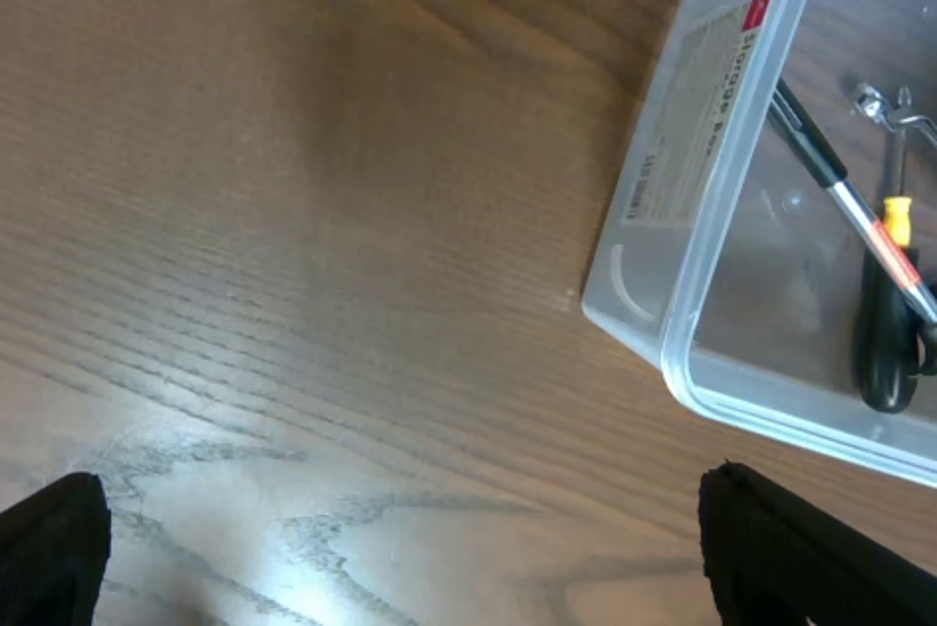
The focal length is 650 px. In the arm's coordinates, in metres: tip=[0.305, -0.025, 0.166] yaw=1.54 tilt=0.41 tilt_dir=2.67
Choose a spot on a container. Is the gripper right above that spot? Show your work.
Container: at (908, 2)
Where the gripper would land: (347, 312)
Error right in the picture ≈ 0.259 m
Error up in the picture ≈ 0.141 m
Picture right, in the arm's axes = (cos(yaw), sin(yaw)) = (cos(1.54), sin(1.54)) = (0.031, 1.000)
Picture up, in the arm's axes = (-sin(yaw), cos(yaw)) = (-1.000, 0.031)
Move = error right · picture right + error up · picture up = 0.259 · (0.031, 1.000) + 0.141 · (-1.000, 0.031) = (-0.133, 0.263) m
Goal = tip + move = (0.305, -0.025) + (-0.133, 0.263) = (0.172, 0.238) m
Distance to move = √((-0.133)² + 0.263²) = 0.295 m
Lined up (within 0.02 m)? 0.295 ≥ 0.02, so no
